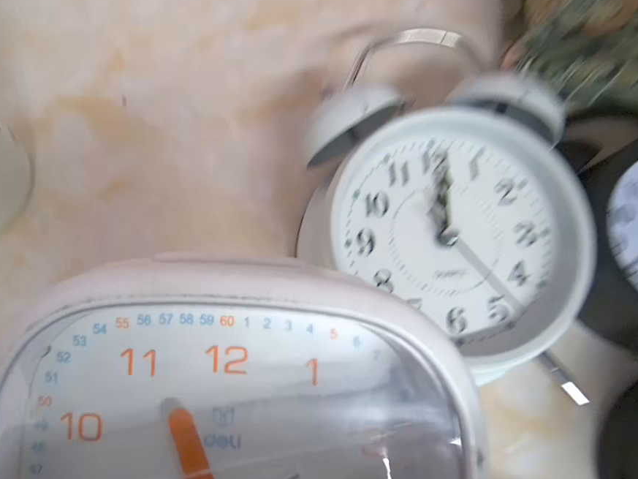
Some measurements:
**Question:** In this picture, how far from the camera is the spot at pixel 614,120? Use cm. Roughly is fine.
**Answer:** About 29cm from the camera.

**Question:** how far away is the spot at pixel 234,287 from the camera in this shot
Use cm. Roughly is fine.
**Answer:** About 7cm from the camera.

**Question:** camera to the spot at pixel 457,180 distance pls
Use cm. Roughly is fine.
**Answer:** About 22cm.

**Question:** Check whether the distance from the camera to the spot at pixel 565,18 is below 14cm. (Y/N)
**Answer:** N.

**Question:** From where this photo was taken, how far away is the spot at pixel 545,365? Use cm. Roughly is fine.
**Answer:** It's roughly 25cm from the lens.

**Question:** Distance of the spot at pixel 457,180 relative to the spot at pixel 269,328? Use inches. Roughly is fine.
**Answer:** My estimate is 6in.

